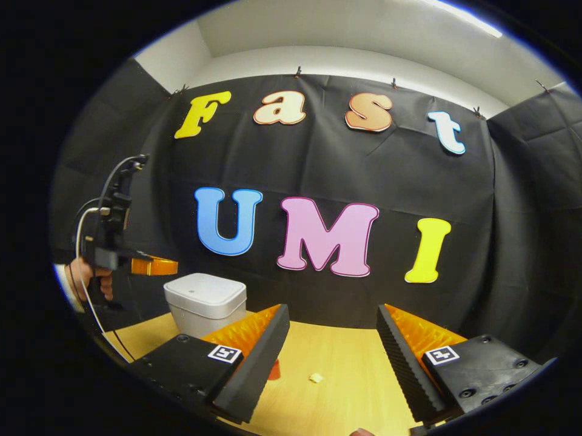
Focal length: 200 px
**I'm wondering how far the point at <214, 220> is from the wooden desktop seen at <350, 356>. Report lengths in cm.**
86.3 cm.

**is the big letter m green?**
no, it's pink

**Which has more distance from the camera: the point at <246, 114> or the wooden desktop seen at <350, 356>?**
The point at <246, 114>.

**Depth reading at the bin seen at <205, 302>? Report lengths in cm.**
40.3 cm.

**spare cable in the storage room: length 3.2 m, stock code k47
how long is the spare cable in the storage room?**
the spare cable is 3.2 m long.

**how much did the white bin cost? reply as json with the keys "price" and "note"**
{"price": null, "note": "can't tell the price from the photo"}

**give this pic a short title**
colorful letters on black cloth

